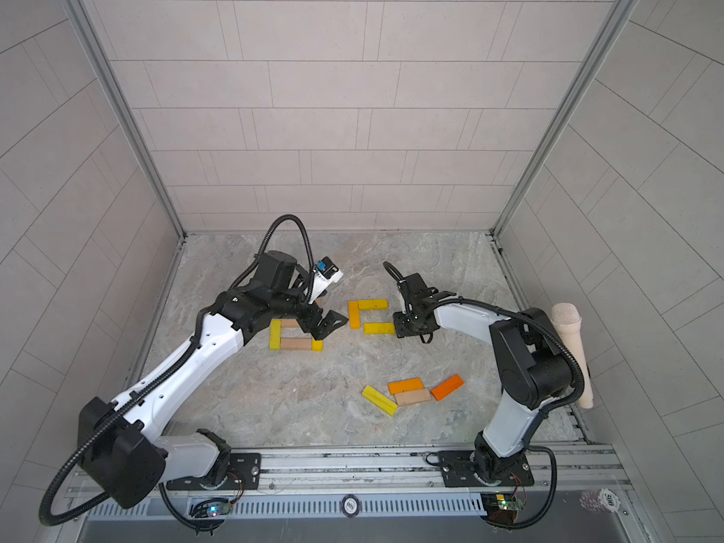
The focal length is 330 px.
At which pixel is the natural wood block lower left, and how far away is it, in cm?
(288, 343), 94.3 cm
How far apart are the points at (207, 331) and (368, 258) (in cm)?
74.9
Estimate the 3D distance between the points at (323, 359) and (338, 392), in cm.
10.1
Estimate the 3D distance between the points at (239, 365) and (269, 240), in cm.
47.9
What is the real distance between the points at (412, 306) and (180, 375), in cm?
51.8
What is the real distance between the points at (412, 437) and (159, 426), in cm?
59.8
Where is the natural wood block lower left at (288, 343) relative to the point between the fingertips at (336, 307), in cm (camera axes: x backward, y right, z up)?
-20.4, -13.2, -13.3
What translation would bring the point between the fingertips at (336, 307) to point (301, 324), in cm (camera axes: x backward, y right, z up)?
7.0, -7.4, -2.5
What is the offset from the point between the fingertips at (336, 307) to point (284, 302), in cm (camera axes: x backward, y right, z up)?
11.6, -10.1, 2.6
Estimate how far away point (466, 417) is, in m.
0.826
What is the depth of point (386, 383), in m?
0.878
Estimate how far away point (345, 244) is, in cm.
120.1
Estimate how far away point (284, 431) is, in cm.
80.7
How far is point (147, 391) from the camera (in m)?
0.423
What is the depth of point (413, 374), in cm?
89.6
